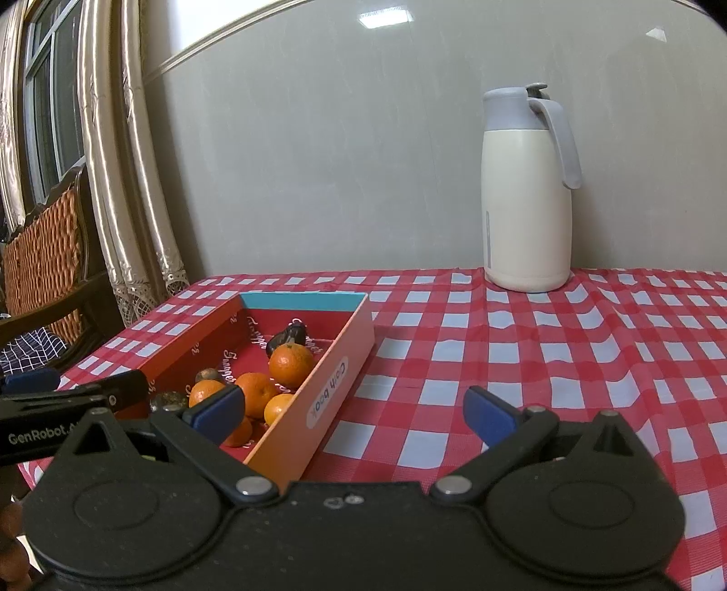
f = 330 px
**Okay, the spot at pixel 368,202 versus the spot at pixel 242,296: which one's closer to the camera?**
The spot at pixel 242,296

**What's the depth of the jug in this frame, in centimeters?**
35.0 centimeters

